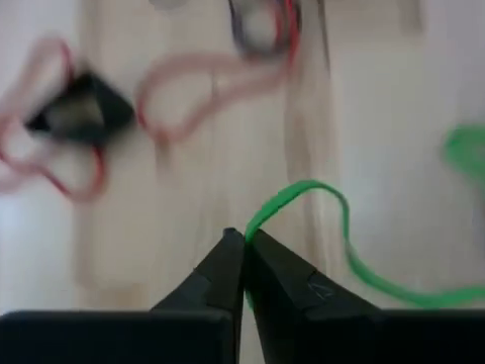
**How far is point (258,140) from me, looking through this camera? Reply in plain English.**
Around 0.158 meters.

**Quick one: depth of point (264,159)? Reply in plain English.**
Maybe 0.156 meters.

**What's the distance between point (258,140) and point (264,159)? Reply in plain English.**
About 0.010 meters, straight-line.

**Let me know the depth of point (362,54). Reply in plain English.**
0.158 meters or so.

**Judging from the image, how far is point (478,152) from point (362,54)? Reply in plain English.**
That's roughly 0.065 meters.

